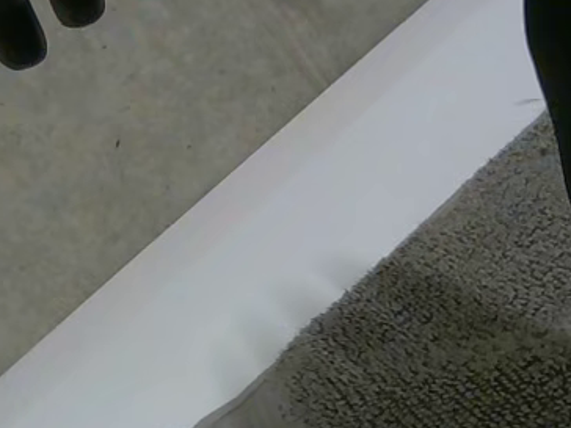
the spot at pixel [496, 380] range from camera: 20.1 cm.
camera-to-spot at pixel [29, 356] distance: 60.9 cm.
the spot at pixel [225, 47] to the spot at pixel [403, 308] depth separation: 37.7 cm.
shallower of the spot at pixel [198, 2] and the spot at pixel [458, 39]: The spot at pixel [458, 39].
